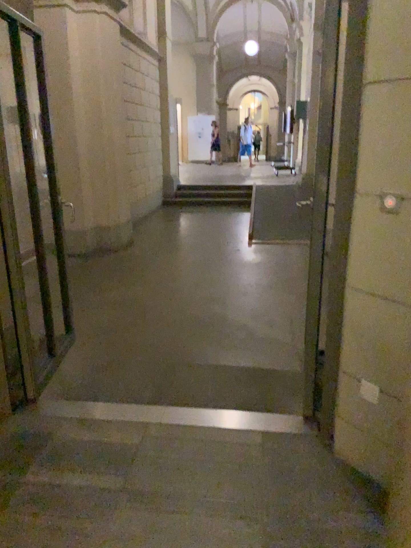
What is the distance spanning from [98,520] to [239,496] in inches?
22.7

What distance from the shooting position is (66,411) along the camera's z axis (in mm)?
2520

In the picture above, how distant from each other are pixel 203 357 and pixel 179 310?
0.90 meters

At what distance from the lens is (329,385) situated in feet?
7.21

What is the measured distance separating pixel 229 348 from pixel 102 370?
35.2 inches

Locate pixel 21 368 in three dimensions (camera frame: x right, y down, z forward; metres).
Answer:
(-1.03, 0.57, 2.56)

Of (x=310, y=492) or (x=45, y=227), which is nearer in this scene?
(x=310, y=492)

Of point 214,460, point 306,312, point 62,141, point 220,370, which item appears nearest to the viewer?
point 214,460

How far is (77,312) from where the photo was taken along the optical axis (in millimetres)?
3889

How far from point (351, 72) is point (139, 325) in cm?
247

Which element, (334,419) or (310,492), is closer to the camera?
(310,492)

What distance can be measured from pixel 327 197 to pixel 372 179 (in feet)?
1.11

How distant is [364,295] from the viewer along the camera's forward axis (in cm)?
190

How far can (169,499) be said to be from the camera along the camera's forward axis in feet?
6.22

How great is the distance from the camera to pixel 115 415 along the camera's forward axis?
2.47 metres

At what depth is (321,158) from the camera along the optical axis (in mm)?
2234

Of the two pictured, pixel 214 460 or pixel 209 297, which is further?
pixel 209 297

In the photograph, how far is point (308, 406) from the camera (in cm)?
242

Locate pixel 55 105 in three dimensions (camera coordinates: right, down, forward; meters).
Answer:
(-1.50, -1.65, 4.58)

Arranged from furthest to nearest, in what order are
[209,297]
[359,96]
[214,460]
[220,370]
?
[209,297]
[220,370]
[214,460]
[359,96]

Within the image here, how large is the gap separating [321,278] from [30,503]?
163cm

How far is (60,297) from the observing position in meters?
3.10

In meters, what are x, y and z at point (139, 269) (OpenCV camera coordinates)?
(-0.72, 0.02, 4.99)
